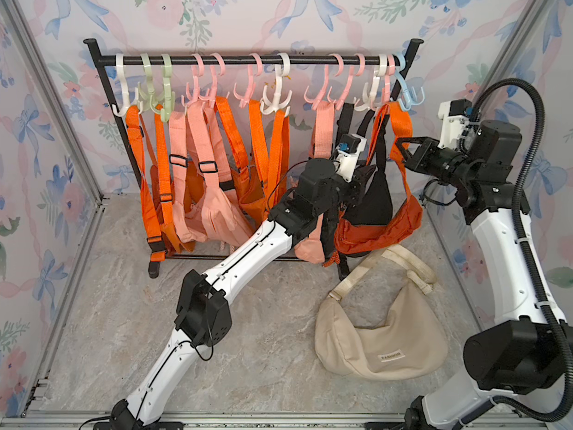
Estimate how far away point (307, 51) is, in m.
0.90
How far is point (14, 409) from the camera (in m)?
0.83
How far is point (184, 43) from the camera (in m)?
0.88
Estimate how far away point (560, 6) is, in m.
0.75
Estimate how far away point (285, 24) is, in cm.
85.1
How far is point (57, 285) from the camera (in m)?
1.03
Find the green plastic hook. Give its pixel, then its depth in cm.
(159, 98), 77.8 cm
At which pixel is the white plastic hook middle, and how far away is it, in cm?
(283, 65), 66.8 cm
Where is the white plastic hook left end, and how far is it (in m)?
(128, 107), 0.756 m
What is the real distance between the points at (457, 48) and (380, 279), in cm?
64.3
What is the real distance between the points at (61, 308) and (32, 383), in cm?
20.7
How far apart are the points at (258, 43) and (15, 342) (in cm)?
94.8
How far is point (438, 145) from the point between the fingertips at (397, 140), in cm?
10.5
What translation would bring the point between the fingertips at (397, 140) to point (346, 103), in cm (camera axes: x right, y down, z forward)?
-11.4, -7.9, -0.6
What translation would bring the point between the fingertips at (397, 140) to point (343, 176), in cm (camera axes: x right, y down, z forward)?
-13.0, 8.4, -3.5
